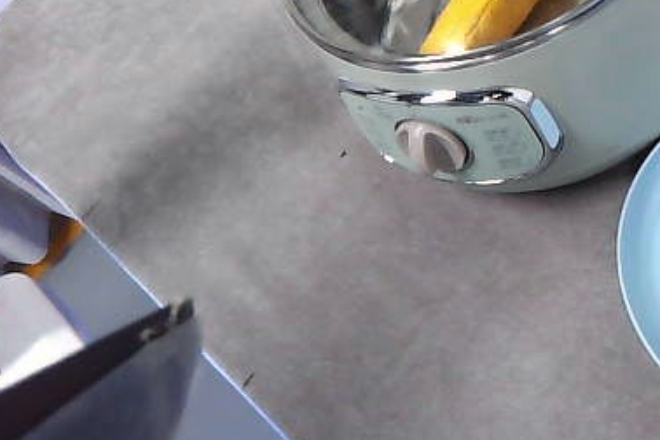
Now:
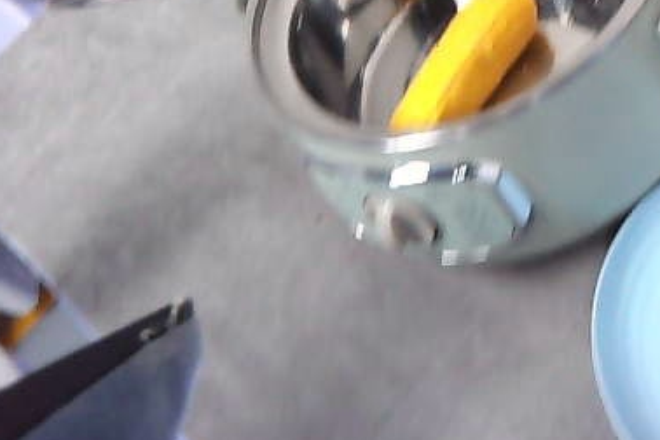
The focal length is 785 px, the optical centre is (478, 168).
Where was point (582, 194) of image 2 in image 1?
[611, 122]
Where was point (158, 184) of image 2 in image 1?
[182, 120]
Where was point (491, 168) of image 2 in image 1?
[522, 94]
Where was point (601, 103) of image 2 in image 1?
[635, 28]
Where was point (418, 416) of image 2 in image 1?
[444, 337]
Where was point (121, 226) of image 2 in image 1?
[146, 160]
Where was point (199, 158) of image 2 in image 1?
[223, 95]
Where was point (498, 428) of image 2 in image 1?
[523, 348]
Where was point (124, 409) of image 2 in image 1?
on the gripper
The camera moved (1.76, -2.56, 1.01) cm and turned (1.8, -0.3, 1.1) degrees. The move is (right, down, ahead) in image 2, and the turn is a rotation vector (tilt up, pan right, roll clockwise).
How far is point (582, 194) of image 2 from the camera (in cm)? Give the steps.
Same point in image 1: (611, 122)
Lens distortion: small
With the camera's turn undone = (611, 122) rotated by (-1.8, 0.3, -1.1) degrees = (614, 144)
Disparity in y = 144 - 194 = -50 px
Pixels from centre = 144 - 168 = -24 px
Depth = (focal length * move down - pixels from centre * move ahead) / disparity = (785 * (-2.56) - (-24) * 1.01) / (-50) = (-2009.6 - (-24.24)) / (-50) = -1985.36 / (-50) = 39.7 cm
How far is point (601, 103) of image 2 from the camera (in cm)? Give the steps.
Same point in image 1: (635, 28)
Lens distortion: small
With the camera's turn undone = (635, 28) rotated by (-1.8, 0.3, -1.1) degrees = (636, 50)
Disparity in y = 50 - 103 = -53 px
Pixels from centre = 50 - 168 = -118 px
Depth = (focal length * move down - pixels from centre * move ahead) / disparity = (785 * (-2.56) - (-118) * 1.01) / (-53) = (-2009.6 - (-119.18)) / (-53) = -1890.42 / (-53) = 35.7 cm
